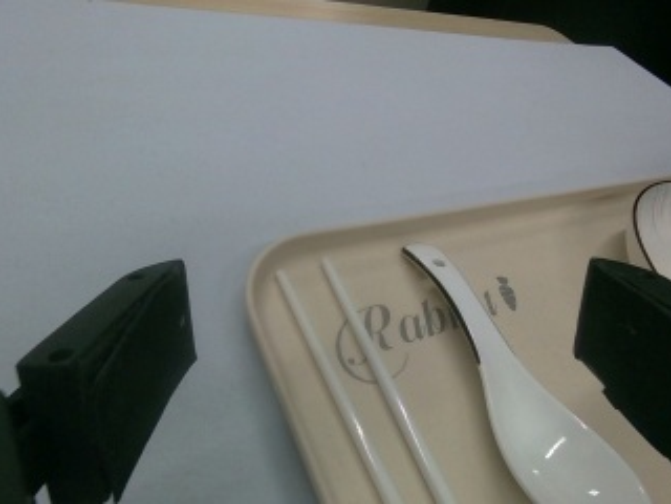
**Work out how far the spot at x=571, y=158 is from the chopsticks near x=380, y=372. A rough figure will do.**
Approx. 26 cm

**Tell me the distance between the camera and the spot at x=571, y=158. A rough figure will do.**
Approx. 34 cm

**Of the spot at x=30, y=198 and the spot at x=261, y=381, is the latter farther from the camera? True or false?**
False

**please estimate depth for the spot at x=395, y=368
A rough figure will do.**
Approx. 17 cm

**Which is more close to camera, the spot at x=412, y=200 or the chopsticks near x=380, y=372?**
The chopsticks near x=380, y=372

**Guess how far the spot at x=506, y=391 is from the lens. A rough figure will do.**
Approx. 17 cm

